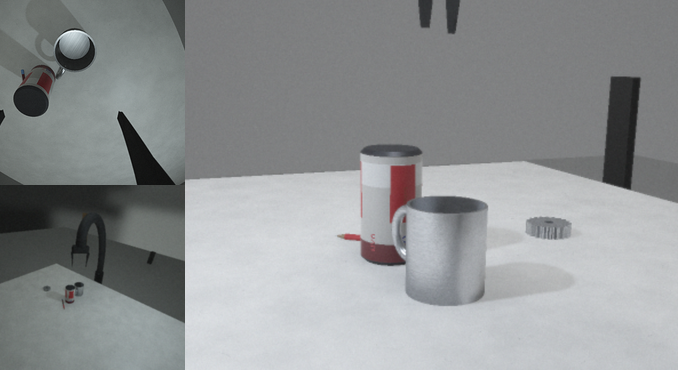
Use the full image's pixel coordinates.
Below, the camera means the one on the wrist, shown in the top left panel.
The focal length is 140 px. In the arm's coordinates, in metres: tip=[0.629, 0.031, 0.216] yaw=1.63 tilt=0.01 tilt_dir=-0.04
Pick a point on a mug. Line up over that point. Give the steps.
Mug: at (74, 51)
Spot straight below the gripper: (68, 51)
Gap right in the picture ~ 0.014 m
Gap up in the picture ~ -0.002 m
Picture right, in the arm's axes = (cos(yaw), sin(yaw)) = (cos(1.63), sin(1.63)) = (-0.059, 0.998)
Picture up, in the arm's axes = (-sin(yaw), cos(yaw)) = (-0.998, -0.059)
Move = gap right * picture right + gap up * picture up = 0.014 * (-0.059, 0.998) + (-0.002) * (-0.998, -0.059) = (0.001, 0.014) m
Goal = tip + move = (0.629, 0.031) + (0.001, 0.014) = (0.630, 0.045) m
Length of the move = sqrt(0.001**2 + 0.014**2) = 0.014 m
Lined up before the move (within 0.02 m)? 0.014 < 0.02, so yes
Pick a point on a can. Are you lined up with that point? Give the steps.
Can: at (35, 91)
Spot straight below the gripper: (68, 51)
Gap right in the picture ~ -0.052 m
Gap up in the picture ~ -0.042 m
Picture right, in the arm's axes = (cos(yaw), sin(yaw)) = (cos(1.63), sin(1.63)) = (-0.059, 0.998)
Picture up, in the arm's axes = (-sin(yaw), cos(yaw)) = (-0.998, -0.059)
Move = gap right * picture right + gap up * picture up = -0.052 * (-0.059, 0.998) + (-0.042) * (-0.998, -0.059) = (0.045, -0.049) m
Goal = tip + move = (0.629, 0.031) + (0.045, -0.049) = (0.674, -0.018) m
Length of the move = sqrt(0.045**2 + (-0.049)**2) = 0.067 m
Lined up (within 0.02 m)? 0.067 >= 0.02, so no
